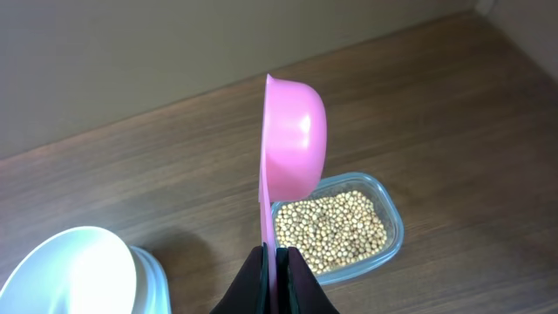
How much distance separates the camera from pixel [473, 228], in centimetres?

Around 39.3 cm

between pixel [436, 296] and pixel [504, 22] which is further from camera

Pixel [504, 22]

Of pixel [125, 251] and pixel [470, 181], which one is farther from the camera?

Pixel [470, 181]

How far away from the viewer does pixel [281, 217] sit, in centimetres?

Around 36.3 cm

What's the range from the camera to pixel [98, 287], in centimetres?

Around 37.3 cm

